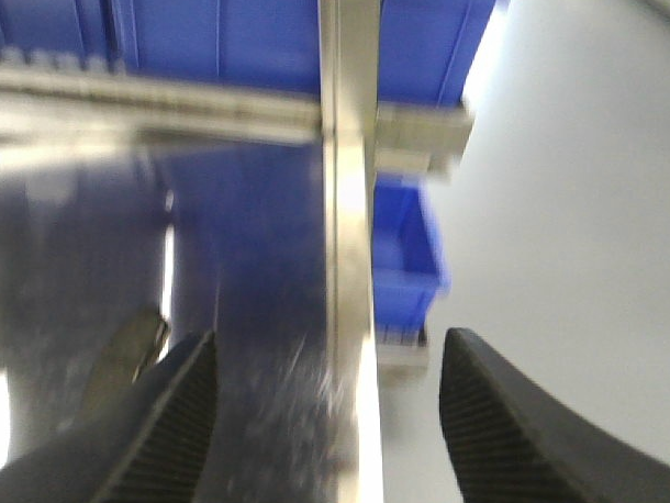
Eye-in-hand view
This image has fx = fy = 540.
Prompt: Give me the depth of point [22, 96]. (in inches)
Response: Approximately 25.8 inches

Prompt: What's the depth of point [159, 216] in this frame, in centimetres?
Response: Approximately 54.7 centimetres

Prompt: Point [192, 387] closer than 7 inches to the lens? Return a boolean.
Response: True

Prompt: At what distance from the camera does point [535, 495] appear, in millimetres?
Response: Approximately 78 millimetres

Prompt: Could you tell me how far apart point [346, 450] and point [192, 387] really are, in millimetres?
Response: Approximately 294 millimetres

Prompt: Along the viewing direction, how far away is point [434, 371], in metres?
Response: Approximately 1.327 metres

